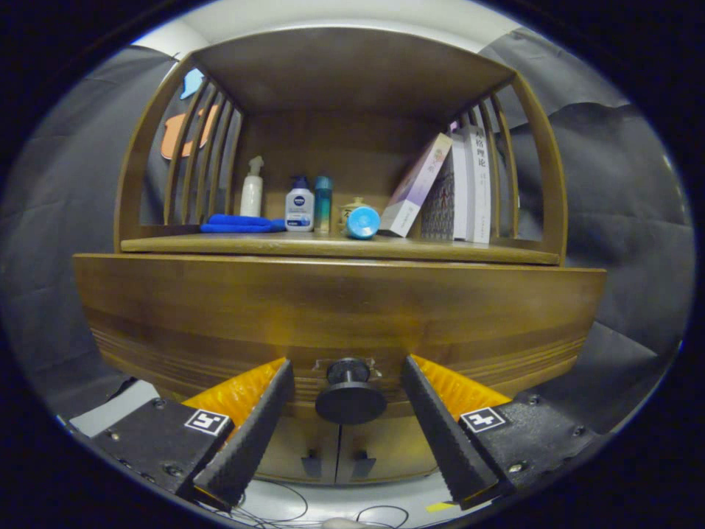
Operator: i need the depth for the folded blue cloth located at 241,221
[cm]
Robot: Approximately 38 cm.
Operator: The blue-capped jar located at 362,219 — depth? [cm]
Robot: Approximately 22 cm.
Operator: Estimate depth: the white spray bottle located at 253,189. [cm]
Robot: Approximately 46 cm.
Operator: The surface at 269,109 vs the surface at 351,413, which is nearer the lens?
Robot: The surface at 351,413.
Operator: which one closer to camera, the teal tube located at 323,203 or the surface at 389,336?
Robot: The surface at 389,336.
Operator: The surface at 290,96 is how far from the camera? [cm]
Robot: Approximately 39 cm.
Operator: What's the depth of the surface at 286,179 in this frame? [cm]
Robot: Approximately 51 cm.
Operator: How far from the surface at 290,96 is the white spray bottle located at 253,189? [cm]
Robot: Approximately 28 cm.
